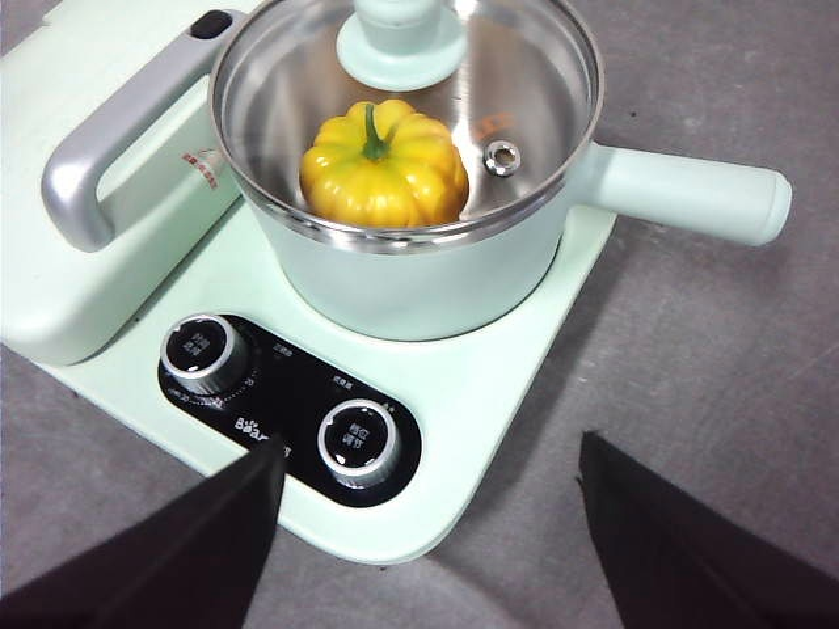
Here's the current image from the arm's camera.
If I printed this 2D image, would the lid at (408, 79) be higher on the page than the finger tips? Yes.
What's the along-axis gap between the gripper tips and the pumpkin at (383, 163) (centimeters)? 17.1 cm.
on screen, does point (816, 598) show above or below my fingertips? Below.
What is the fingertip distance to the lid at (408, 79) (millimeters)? 146 mm.
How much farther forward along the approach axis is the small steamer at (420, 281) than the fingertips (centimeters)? 11.6 cm.
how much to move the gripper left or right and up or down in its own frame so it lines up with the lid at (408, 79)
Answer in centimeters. Left: 0.8 cm and up: 7.3 cm.
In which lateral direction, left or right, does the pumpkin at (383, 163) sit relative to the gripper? Left.
